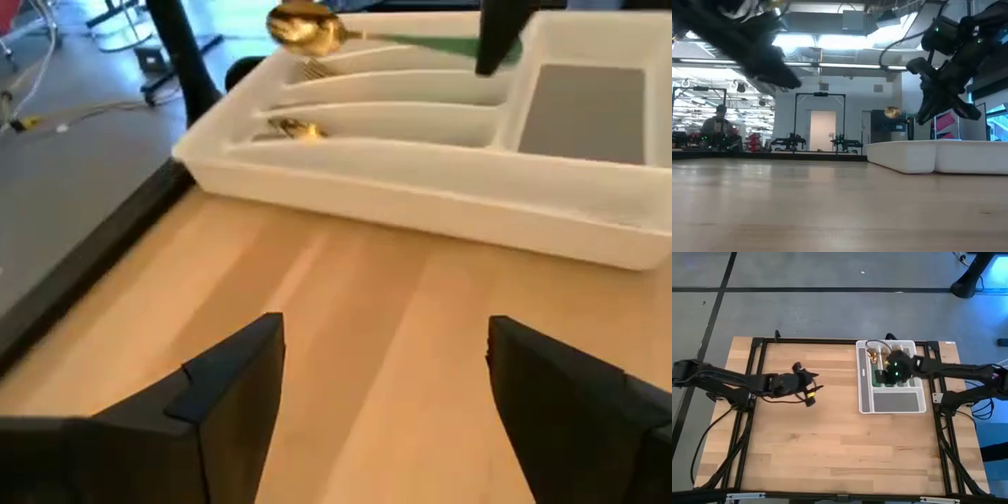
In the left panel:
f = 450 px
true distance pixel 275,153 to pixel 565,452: 36.4 cm.
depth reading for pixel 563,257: 30.1 cm.
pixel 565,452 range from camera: 7.3 cm.
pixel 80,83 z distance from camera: 315.9 cm.
